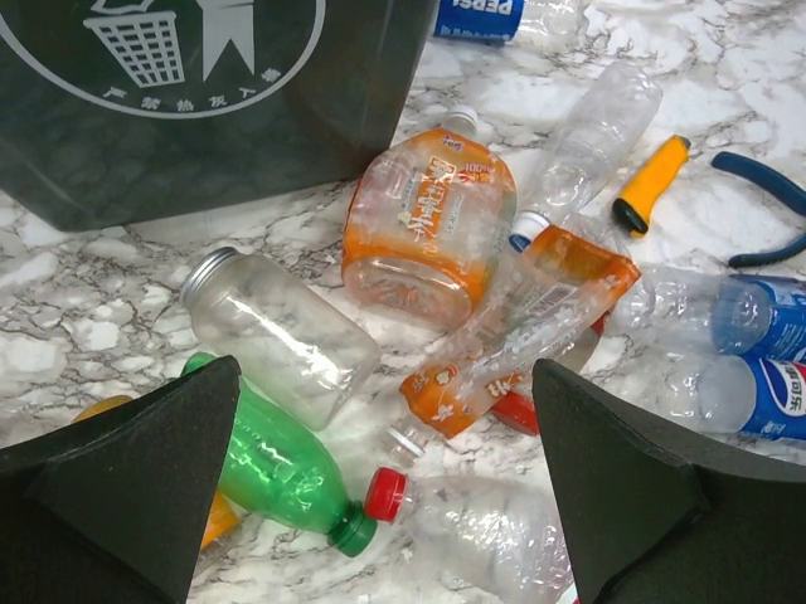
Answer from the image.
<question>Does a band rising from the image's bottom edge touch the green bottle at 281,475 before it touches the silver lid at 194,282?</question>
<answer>yes</answer>
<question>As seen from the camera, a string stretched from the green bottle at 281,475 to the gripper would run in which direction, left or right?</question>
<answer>right</answer>
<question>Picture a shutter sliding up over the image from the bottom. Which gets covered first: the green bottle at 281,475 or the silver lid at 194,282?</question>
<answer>the green bottle</answer>
